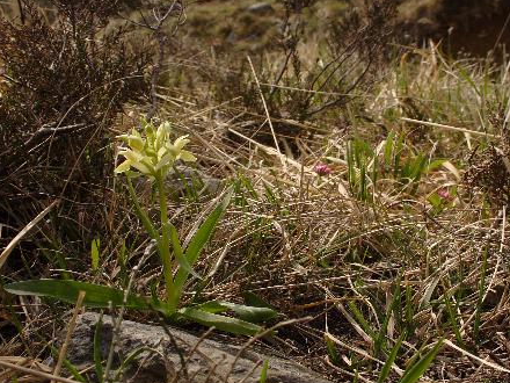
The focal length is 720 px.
(1) In the real world, how wide is the pale yellow orchid in centimeters? Roughly is fine. Answer in a sentence.
Solution: The span of the pale yellow orchid from edge to edge is 5 centimeters.
(2) Checking: how far is the pale yellow orchid from my camera right now in centimeters? Roughly is fine. Answer in a sentence.
Solution: The distance from the camera to the pale yellow orchid is 49 centimeters.
